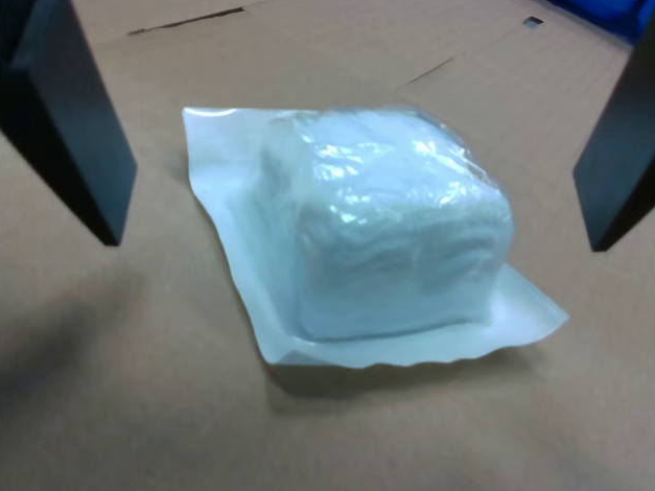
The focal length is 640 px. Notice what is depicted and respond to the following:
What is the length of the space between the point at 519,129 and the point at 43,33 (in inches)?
8.22

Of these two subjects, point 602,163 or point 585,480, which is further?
point 585,480

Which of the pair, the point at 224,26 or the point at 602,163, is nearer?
the point at 602,163

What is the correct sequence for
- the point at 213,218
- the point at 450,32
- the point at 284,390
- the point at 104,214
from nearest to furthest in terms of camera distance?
the point at 104,214 → the point at 284,390 → the point at 213,218 → the point at 450,32

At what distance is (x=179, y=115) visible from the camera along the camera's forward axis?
0.613ft

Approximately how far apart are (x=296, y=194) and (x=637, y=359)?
10.2cm

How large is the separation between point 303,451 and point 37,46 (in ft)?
0.25

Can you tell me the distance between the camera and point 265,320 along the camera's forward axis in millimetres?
134

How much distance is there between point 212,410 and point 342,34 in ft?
0.65

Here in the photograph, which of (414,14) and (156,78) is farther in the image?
(414,14)

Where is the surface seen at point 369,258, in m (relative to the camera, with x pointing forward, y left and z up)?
(0.125, -0.008, -0.003)

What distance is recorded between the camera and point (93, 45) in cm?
20.1

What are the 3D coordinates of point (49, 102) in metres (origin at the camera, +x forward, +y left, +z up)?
(0.085, 0.036, 0.019)

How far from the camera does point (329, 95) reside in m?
0.23

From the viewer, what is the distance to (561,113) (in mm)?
285

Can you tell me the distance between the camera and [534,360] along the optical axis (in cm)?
15.4

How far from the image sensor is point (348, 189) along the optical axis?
126mm

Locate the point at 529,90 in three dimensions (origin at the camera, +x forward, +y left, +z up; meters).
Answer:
(0.294, -0.092, 0.071)

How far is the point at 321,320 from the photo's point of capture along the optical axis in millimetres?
131

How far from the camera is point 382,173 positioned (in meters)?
0.13

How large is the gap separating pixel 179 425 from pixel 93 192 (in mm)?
42

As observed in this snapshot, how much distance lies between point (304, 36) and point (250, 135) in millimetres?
108

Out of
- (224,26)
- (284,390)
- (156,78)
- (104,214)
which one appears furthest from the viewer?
(224,26)
